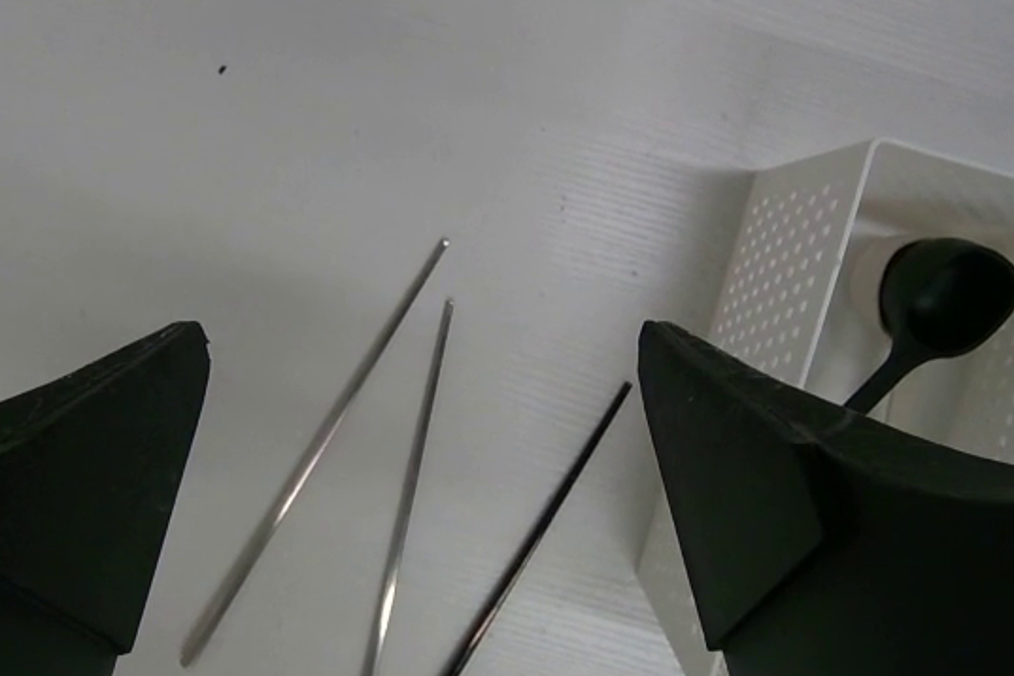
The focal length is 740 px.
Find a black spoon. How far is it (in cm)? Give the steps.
Pixel: (950, 289)
Opposite edges: (887, 263), (943, 358)
Apparent span = sqrt((943 - 887)**2 + (358 - 263)**2) = 110 px
True span ~ 4.2 cm
Depth = focal length * true span / apparent span = 740 * 4.2 / 110 = 28.3 cm
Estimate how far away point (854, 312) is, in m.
0.328
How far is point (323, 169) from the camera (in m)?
0.346
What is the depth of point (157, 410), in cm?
12.7
